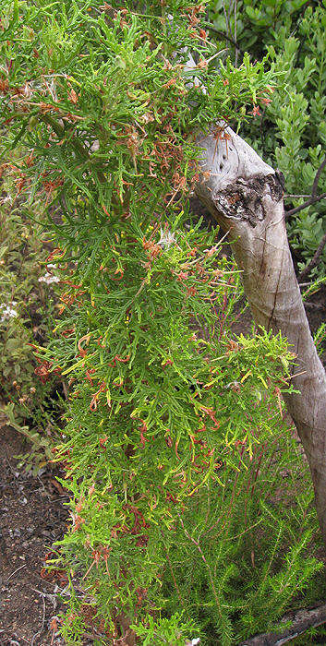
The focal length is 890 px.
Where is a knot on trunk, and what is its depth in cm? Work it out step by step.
Pixel: (248, 197)
Edge pixels: (216, 209), (283, 184)
Span in pixels = √((283 - 216)² + (209 - 184)²) = 72 px
Physical span ≈ 9.5 cm
Distance = focal length · physical span / span in pixels = 890 · 9.5 / 72 = 117.4 cm
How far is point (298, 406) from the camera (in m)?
1.42
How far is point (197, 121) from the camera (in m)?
1.09
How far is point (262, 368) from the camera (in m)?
1.10
